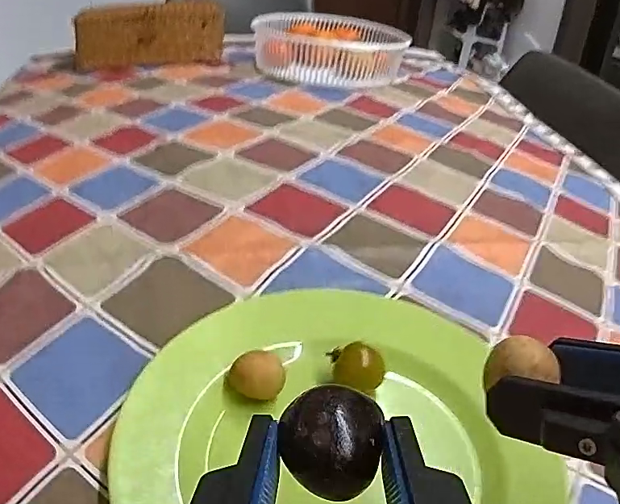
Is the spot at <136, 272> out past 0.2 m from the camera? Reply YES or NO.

YES.

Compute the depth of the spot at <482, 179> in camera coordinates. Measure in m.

0.514 m.

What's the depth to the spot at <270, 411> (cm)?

24.3 cm.

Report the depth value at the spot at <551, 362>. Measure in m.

0.136 m.

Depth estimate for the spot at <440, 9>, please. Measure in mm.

2038 mm.

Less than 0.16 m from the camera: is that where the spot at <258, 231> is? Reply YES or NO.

NO.

